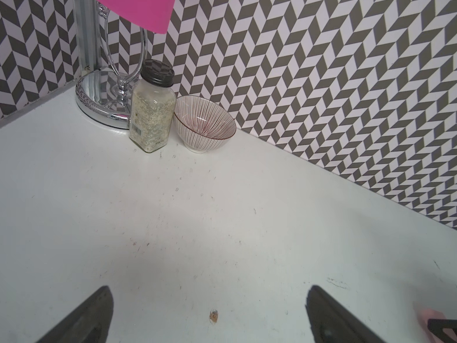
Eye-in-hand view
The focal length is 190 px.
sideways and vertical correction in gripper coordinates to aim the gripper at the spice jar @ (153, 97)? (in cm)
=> In the gripper's frame, pointing the fingers straight at the spice jar @ (153, 97) calls for a shift of 6.4 centimeters left and 6.8 centimeters up.
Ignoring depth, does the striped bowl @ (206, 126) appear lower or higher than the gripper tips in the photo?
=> In the photo, the striped bowl @ (206, 126) appears higher than the gripper tips.
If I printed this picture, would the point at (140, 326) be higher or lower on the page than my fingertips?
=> The point at (140, 326) is lower in the picture.
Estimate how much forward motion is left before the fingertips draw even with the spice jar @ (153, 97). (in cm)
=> Roughly 21.9 centimeters.
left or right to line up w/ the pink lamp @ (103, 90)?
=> It's left for the pink lamp @ (103, 90).
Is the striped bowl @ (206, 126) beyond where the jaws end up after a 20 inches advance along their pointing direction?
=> no
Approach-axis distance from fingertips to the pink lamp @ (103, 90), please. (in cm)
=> I'd say 32.8 centimeters.
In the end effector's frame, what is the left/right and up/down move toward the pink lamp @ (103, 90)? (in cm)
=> Aligning the claw with the pink lamp @ (103, 90) in gripper coordinates takes 17.9 centimeters left and 7.2 centimeters up.
